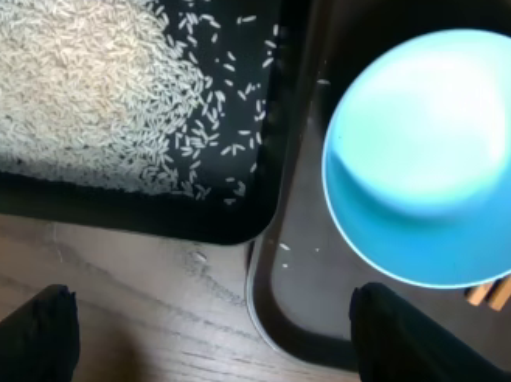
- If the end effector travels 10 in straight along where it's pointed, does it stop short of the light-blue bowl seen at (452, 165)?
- No
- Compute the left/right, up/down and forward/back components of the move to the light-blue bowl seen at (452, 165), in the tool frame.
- Shift 13.2 cm to the right, 6.4 cm down and 16.7 cm forward.
